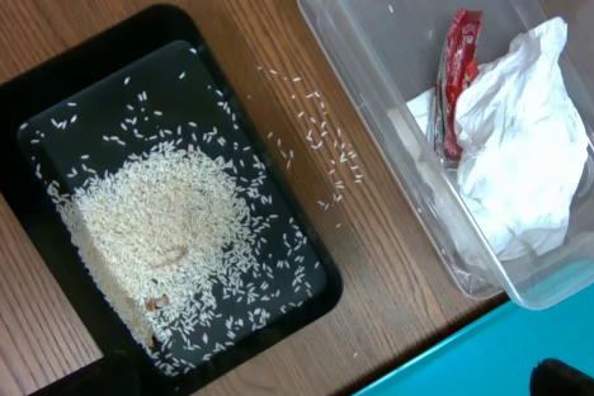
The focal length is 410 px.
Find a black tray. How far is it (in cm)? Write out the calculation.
Position in the image: (150, 48)
Edges: (64, 54), (246, 359)
Span in the image = √((246 − 64)² + (359 − 54)²) = 355 px
Actual span ≈ 28.6 cm
Distance from the camera = focal length × actual span ÷ span in the image = 410 × 28.6 ÷ 355 = 33.0 cm
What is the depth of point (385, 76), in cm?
28.3
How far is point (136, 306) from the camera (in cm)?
34.2
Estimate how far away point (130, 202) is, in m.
0.341
